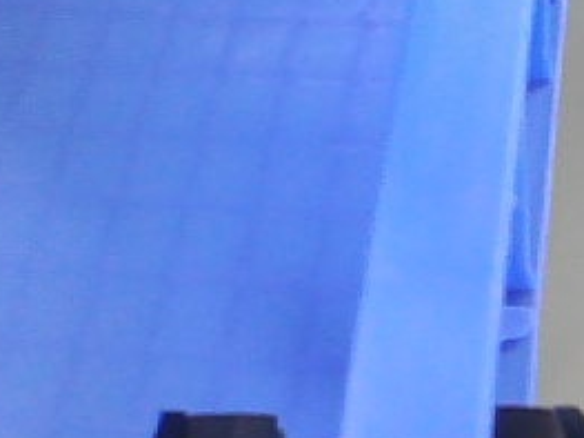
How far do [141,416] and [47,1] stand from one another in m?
0.140

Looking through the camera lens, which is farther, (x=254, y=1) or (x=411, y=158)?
(x=254, y=1)

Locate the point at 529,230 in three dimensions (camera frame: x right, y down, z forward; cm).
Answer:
(6.6, 0.3, 30.3)

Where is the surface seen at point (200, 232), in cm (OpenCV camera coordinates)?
(-2.5, 0.4, 30.9)

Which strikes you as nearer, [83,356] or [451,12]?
[451,12]

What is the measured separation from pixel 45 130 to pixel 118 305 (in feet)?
0.212

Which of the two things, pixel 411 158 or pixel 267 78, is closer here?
pixel 411 158

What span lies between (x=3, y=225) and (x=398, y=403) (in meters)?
0.235

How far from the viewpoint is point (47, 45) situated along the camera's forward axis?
346 millimetres

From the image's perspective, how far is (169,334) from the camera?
29.6cm

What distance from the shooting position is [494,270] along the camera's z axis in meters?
0.103

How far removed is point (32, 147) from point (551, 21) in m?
0.159

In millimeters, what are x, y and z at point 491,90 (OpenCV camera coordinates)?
(19, -13, 106)

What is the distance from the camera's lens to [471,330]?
0.310 ft

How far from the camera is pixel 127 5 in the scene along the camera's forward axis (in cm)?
34.6

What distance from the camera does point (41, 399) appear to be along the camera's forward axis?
0.295m

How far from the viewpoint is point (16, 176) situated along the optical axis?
32.9 cm

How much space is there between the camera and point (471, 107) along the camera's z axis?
0.105m

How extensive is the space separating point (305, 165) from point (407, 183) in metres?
0.208

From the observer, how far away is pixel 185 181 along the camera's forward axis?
0.318 m

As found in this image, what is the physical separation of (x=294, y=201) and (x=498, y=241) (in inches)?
8.06
